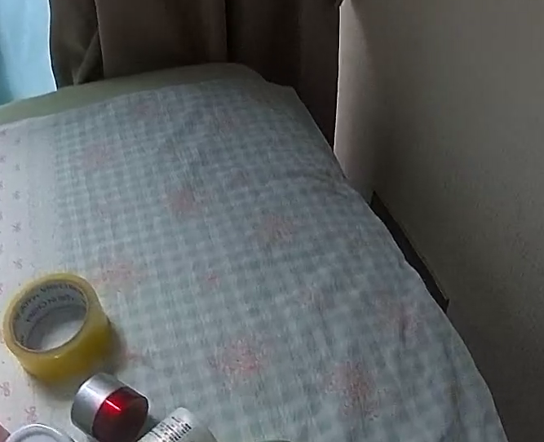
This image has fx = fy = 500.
- Okay, the spot at pixel (444, 414) versus the spot at pixel (275, 262): which one's closer to the camera?
- The spot at pixel (444, 414).
- How far does the spot at pixel (261, 45) lie from the point of view of this shot?
- Approximately 86.0 cm.
- The spot at pixel (275, 262) and the spot at pixel (261, 45): distance?
- Approximately 51.0 cm.
- Looking at this photo, what's the depth of the spot at pixel (477, 410)?
- Approximately 39.1 cm.
- I'm wondering how far the spot at pixel (477, 410) is from the spot at pixel (126, 346).
- Approximately 32.2 cm.
- So is the spot at pixel (82, 18) further from the camera than 200 cm, would you say? Return a boolean.
- False
- how far between the spot at pixel (391, 288) and the spot at pixel (444, 414)
- Approximately 14.1 cm.
- What's the range from the camera to the spot at pixel (391, 288)?
- Approximately 48.5 cm.
